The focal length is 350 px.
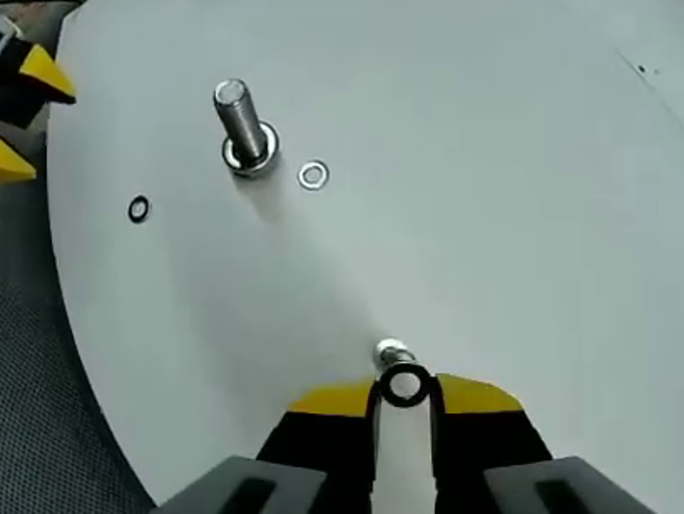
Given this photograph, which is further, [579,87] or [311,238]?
[579,87]

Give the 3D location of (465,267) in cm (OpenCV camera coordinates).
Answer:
(7.3, 0.7, 20.1)

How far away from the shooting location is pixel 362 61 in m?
0.244

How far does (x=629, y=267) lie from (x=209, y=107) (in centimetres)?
33.6

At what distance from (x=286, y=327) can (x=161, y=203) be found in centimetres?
12.0

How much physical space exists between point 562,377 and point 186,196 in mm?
269

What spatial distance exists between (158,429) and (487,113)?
313 mm

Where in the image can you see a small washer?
[403,385]

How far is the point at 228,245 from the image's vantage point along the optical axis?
0.684ft

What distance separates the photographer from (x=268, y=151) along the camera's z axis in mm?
204

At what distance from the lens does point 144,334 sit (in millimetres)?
196

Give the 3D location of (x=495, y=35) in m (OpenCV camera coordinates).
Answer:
(0.136, -0.201, 0.253)

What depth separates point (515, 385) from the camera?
0.182 meters

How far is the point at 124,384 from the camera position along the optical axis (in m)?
0.187

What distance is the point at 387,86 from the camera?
0.236 m

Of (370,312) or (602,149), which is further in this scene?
(602,149)

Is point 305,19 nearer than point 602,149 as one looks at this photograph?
No

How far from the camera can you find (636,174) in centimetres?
21.5
